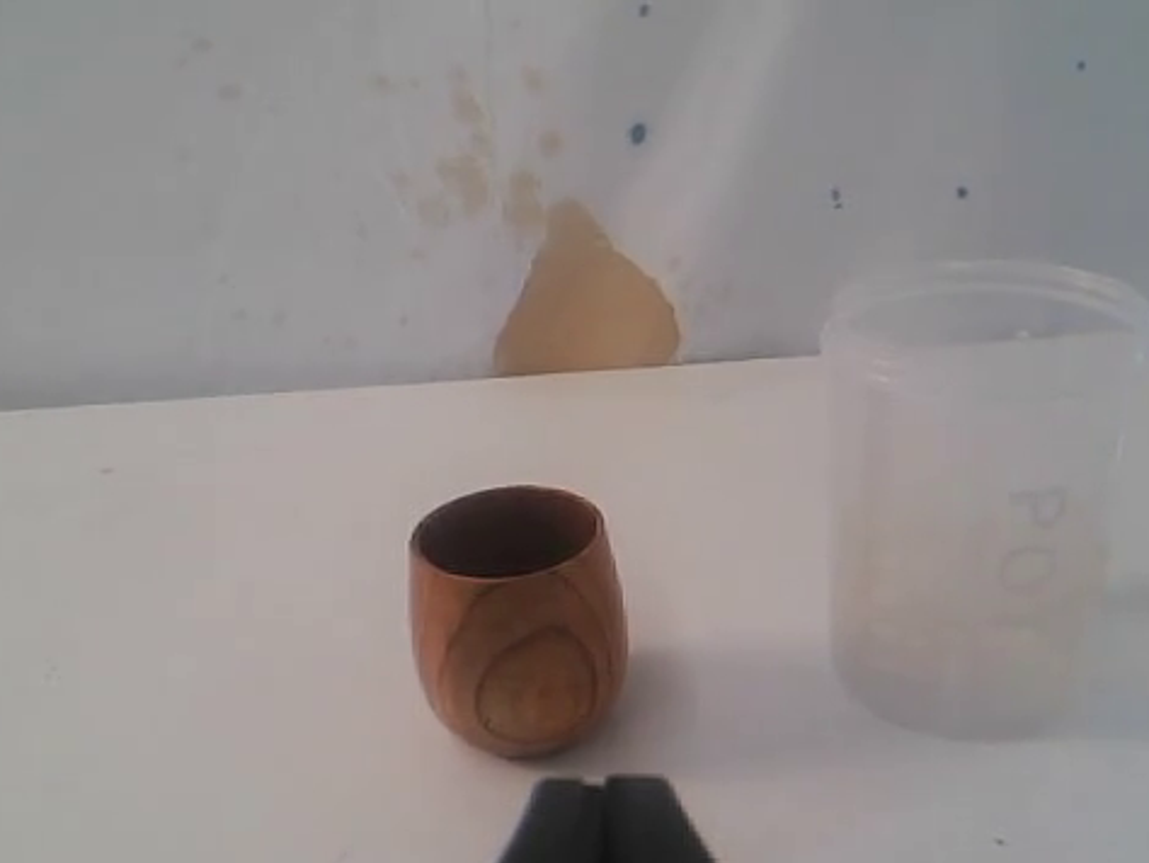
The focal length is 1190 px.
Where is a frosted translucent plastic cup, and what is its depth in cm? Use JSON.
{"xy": [982, 495], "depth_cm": 36.0}
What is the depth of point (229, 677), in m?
0.464
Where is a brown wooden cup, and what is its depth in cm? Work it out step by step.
Pixel: (515, 619)
Endpoints: (499, 487), (537, 756)
Span in the image = sqrt((537 - 499)^2 + (756 - 487)^2) = 272 px
True span: about 9.3 cm
Distance from the camera = focal length * true span / span in the image = 1190 * 9.3 / 272 = 40.7 cm
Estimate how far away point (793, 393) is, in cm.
67.5
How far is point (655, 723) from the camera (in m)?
0.423
